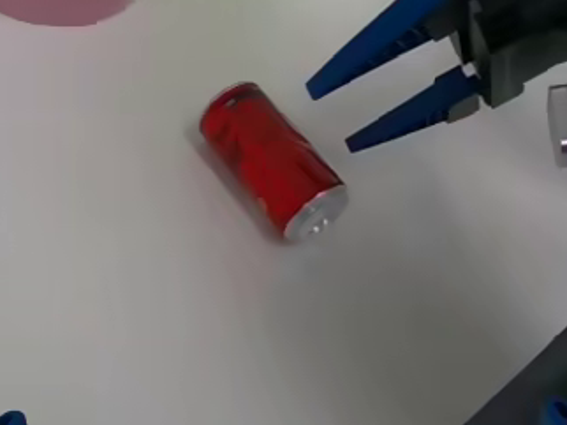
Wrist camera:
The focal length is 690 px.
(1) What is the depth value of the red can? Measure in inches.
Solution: The red can sits about 17.3 in away.
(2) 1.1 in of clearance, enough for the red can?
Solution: no
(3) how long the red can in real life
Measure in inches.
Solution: 4.4 in or so.
